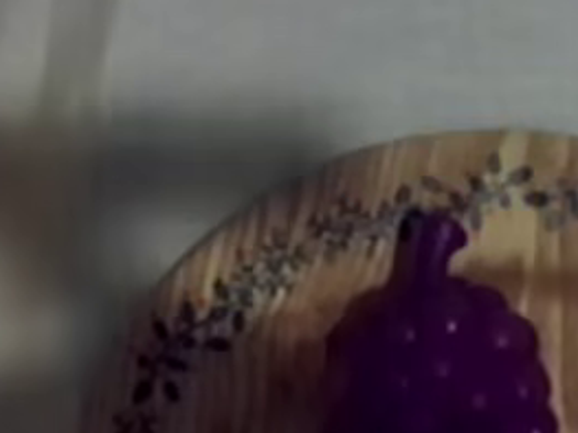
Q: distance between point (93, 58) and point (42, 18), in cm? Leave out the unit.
3.0

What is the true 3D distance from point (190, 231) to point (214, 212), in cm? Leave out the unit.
1.2

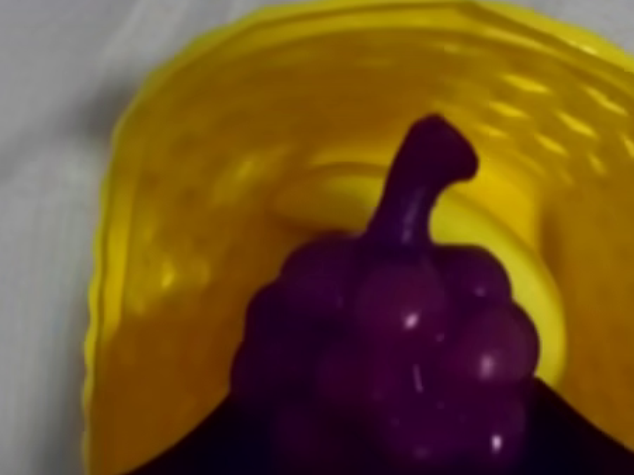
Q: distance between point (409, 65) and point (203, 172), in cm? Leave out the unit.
8.3

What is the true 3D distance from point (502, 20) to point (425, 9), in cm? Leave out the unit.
2.5

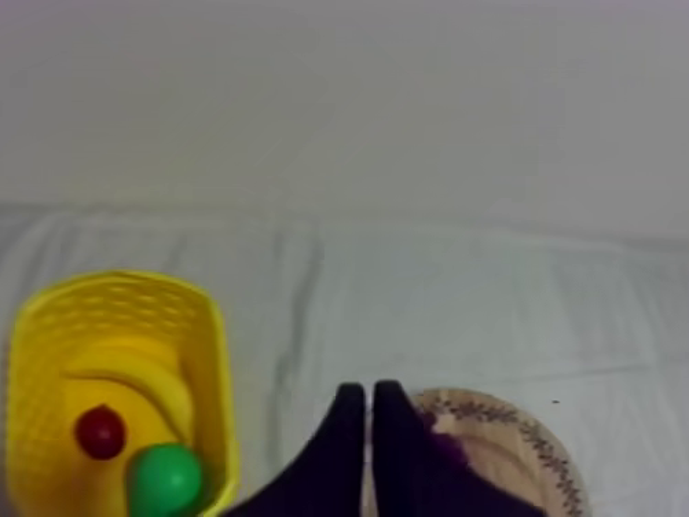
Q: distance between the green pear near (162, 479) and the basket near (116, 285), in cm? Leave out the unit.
17.9

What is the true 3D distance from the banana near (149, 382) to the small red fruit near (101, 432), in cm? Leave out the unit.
8.0

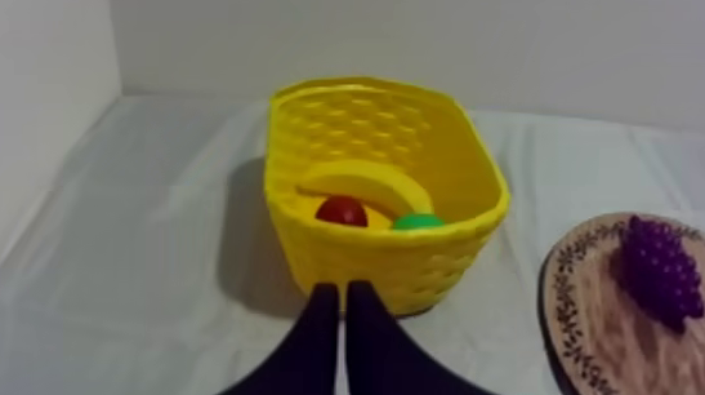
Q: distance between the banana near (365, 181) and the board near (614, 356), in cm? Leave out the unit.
30.0

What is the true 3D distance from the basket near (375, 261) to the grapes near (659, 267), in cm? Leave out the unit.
29.0

